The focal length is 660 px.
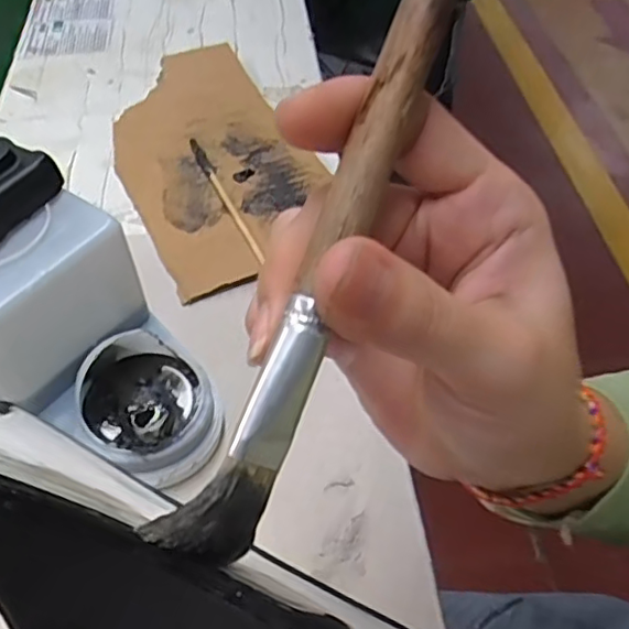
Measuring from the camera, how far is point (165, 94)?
1.910 ft

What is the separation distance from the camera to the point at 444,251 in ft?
0.58

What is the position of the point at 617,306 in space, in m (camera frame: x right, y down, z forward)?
(0.710, -0.014, 1.577)

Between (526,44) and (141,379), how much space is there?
2.20m

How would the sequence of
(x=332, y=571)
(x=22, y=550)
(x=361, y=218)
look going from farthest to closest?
(x=332, y=571) → (x=361, y=218) → (x=22, y=550)

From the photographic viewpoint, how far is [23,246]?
32.4 centimetres

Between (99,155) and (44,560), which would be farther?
(99,155)

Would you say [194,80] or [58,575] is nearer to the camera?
[58,575]

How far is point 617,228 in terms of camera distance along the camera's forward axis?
68.69 inches

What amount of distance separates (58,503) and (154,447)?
8.50 inches

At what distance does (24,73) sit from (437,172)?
587 millimetres

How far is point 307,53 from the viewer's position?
661 millimetres

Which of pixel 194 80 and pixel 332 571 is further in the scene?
pixel 194 80

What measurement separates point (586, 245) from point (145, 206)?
1.43m

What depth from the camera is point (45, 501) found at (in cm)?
12.0

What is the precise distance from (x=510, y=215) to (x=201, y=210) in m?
0.35

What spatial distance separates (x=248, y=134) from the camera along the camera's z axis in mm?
555

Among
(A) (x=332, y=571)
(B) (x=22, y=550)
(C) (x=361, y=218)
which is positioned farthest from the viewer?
(A) (x=332, y=571)

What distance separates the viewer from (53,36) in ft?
2.21

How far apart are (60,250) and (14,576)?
0.23m

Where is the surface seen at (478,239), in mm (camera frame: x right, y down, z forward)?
(42, -19, 173)

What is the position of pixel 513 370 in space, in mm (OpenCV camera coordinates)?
(45, 13, 151)

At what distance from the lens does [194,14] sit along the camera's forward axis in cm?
70.6
